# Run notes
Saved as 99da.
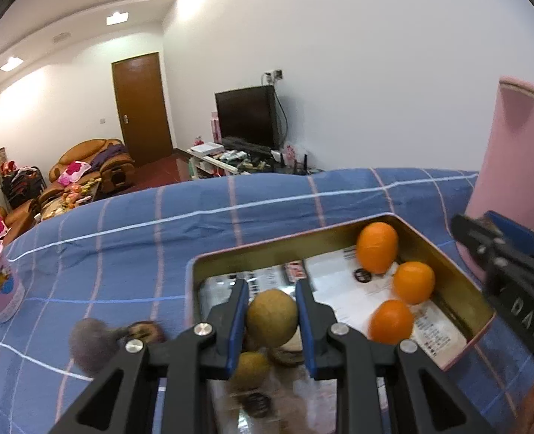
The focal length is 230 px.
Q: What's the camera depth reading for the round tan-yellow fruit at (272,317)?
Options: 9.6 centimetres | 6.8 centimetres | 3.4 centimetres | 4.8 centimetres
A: 9.6 centimetres
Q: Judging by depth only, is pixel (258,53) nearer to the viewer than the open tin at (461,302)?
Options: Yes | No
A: No
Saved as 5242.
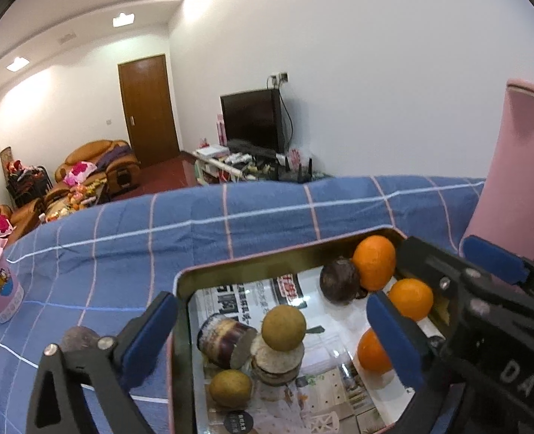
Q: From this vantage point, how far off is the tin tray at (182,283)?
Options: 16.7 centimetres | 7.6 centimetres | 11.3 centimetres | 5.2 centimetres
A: 16.7 centimetres
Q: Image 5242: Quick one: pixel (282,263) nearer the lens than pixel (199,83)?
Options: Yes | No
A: Yes
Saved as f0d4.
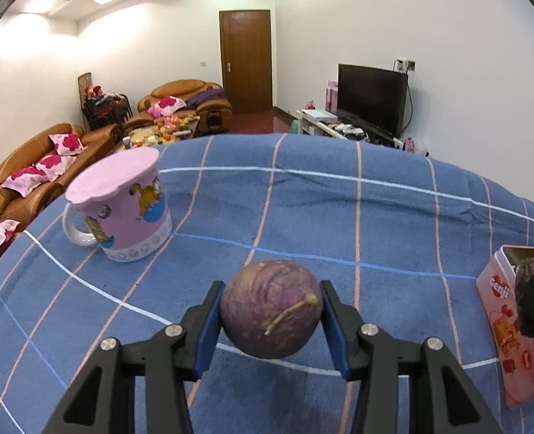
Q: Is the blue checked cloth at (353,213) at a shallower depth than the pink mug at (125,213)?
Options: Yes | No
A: No
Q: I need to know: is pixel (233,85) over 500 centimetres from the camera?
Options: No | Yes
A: No
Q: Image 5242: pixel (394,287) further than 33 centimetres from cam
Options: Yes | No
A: No
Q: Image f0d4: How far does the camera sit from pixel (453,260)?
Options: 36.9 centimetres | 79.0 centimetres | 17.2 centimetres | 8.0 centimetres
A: 17.2 centimetres
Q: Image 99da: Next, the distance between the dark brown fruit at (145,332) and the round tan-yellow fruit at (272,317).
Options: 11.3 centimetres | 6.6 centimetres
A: 11.3 centimetres
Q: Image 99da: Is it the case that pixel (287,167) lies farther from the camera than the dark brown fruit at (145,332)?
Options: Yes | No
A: Yes
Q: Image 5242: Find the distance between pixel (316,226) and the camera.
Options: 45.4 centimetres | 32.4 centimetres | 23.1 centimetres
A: 23.1 centimetres
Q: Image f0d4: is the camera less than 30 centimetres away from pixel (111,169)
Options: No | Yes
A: Yes
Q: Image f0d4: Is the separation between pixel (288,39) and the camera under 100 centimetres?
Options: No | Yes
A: No
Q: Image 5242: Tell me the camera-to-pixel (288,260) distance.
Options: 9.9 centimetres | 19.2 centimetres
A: 19.2 centimetres
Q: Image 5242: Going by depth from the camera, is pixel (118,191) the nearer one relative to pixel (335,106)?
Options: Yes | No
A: No
